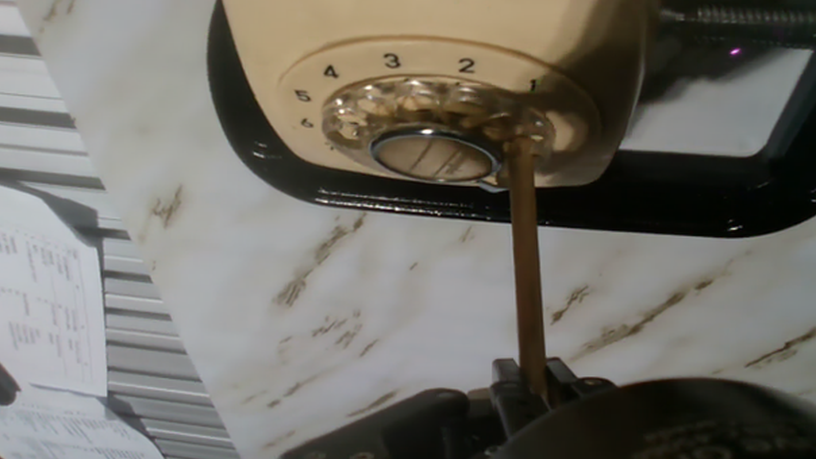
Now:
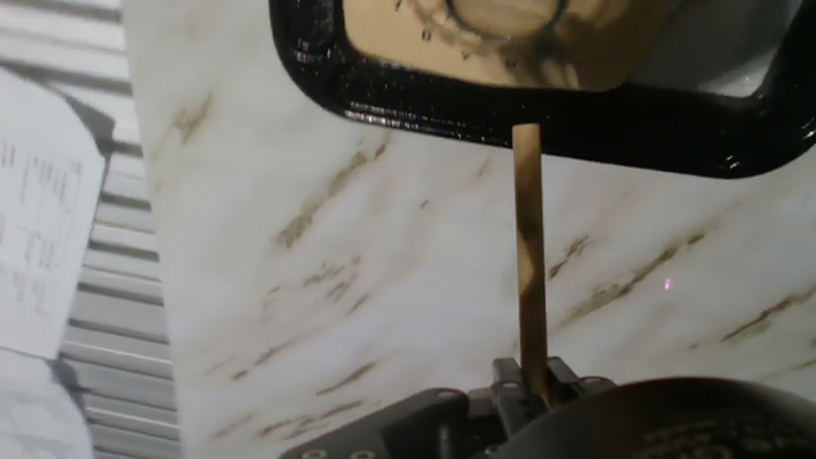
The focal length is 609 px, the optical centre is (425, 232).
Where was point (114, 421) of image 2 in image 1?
[171, 437]
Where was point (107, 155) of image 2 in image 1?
[97, 240]
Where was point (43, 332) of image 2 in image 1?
[90, 377]
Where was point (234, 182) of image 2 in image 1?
[223, 258]
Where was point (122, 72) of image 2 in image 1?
[88, 169]
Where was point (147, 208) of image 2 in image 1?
[149, 280]
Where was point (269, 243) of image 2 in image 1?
[269, 303]
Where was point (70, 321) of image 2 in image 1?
[111, 368]
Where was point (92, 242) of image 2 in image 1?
[108, 309]
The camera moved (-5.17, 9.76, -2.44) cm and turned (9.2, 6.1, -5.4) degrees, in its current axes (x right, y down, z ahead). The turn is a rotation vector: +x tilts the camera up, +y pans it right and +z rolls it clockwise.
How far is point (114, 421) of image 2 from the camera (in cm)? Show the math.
In image 1: (171, 437)
Lens distortion: small
With the camera's turn undone = (171, 437) rotated by (-9.2, -6.1, 5.4) degrees = (43, 536)
Disparity in y = 536 - 421 = 115 px
Pixels from centre = 536 - 232 = 304 px
Depth = (focal length * move down - pixels from centre * move ahead) / disparity = (609 * 9.76 - 304 * (-2.44)) / 115 = (5943.84 - (-741.76)) / 115 = 6685.6 / 115 = 58.1 cm
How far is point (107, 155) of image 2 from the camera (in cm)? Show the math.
In image 1: (97, 240)
Lens distortion: small
With the camera's turn undone = (97, 240) rotated by (-9.2, -6.1, 5.4) degrees = (-1, 306)
Disparity in y = 306 - 155 = 151 px
Pixels from centre = 306 - 232 = 74 px
Depth = (focal length * move down - pixels from centre * move ahead) / disparity = (609 * 9.76 - 74 * (-2.44)) / 151 = (5943.84 - (-180.56)) / 151 = 6124.4 / 151 = 40.6 cm
